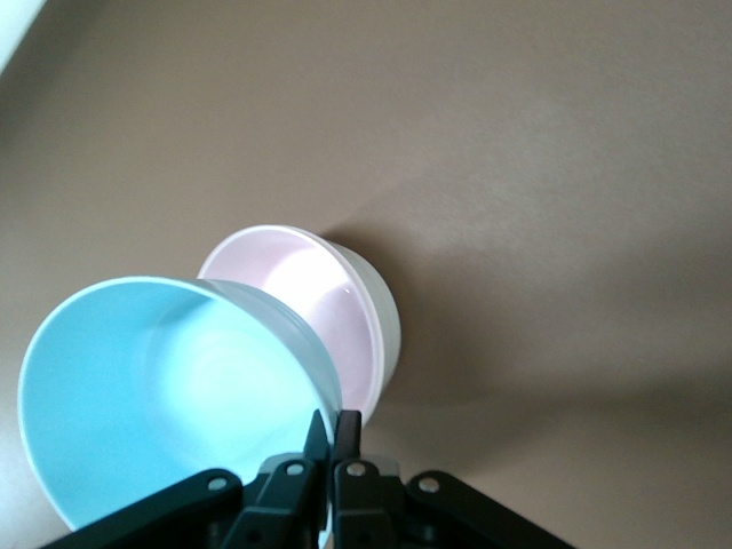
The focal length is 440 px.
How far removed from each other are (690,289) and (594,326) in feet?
0.130

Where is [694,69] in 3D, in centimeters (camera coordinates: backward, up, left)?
(-17.3, 8.2, -12.9)

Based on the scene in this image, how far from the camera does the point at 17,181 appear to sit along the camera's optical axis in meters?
0.441

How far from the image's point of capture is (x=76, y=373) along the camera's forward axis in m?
0.157

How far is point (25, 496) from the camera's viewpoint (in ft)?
1.547

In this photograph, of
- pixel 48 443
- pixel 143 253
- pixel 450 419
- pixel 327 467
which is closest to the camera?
pixel 327 467

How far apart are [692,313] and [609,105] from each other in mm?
94

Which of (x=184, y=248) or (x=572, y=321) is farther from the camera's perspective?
(x=184, y=248)

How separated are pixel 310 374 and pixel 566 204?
14.2 cm

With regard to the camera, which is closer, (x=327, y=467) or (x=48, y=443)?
(x=327, y=467)

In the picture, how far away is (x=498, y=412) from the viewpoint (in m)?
0.224

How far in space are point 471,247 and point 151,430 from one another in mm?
167

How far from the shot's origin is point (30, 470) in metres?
0.465

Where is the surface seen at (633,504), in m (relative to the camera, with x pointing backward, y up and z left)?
(-0.197, -0.103, -0.119)

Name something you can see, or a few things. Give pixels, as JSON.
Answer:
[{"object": "pink bowl", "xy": [292, 269]}]

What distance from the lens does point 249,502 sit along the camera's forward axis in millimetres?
110

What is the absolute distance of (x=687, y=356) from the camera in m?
0.182

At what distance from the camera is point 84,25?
364 millimetres
